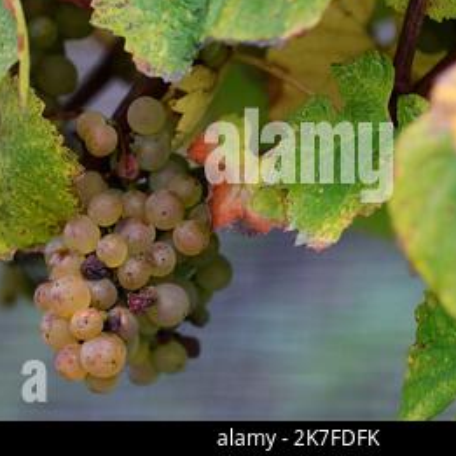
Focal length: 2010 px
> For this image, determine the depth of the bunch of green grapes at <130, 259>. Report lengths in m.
0.795 m
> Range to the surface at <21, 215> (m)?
0.781 m
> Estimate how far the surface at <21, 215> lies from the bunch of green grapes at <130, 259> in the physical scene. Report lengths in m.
0.047 m
